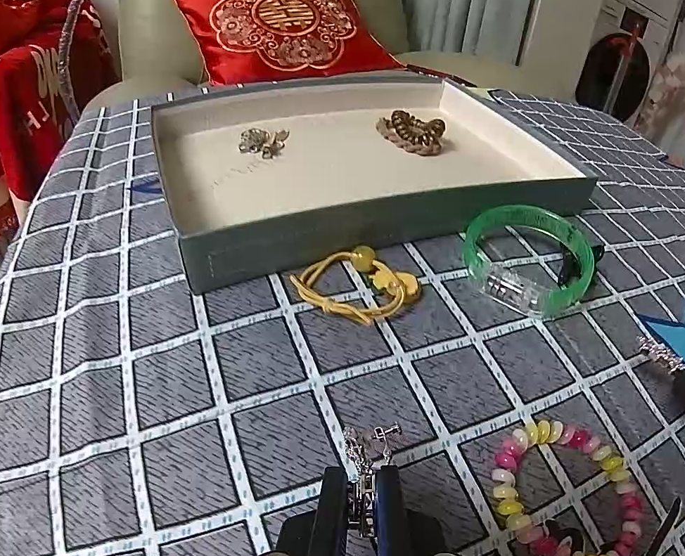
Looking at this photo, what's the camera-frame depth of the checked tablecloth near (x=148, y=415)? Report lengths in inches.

approximately 6.2 inches

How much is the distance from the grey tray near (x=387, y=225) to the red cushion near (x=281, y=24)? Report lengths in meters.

approximately 0.787 meters

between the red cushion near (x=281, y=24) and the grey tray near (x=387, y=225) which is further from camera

the red cushion

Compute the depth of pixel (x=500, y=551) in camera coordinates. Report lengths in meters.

approximately 0.122 meters

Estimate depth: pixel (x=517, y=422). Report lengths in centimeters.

approximately 16.4 centimeters

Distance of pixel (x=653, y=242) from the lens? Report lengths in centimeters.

approximately 29.7 centimeters

